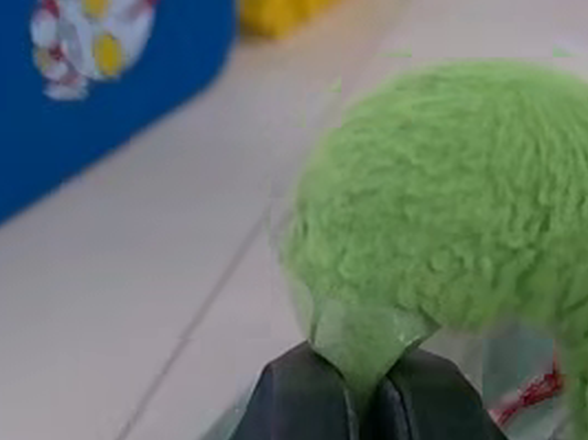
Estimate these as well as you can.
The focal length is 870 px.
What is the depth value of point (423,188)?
around 8.7 centimetres
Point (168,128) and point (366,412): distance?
around 47.1 centimetres
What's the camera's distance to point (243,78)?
around 58.6 centimetres
